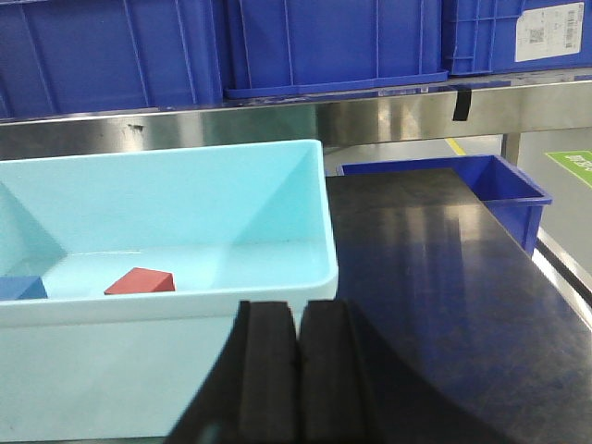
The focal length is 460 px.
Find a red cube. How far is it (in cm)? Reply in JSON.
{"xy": [141, 280], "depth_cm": 34.2}
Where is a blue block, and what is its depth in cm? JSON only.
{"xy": [20, 288], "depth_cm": 34.7}
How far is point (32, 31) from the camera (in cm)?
61.4
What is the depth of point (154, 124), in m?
0.586
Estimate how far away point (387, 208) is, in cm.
51.7
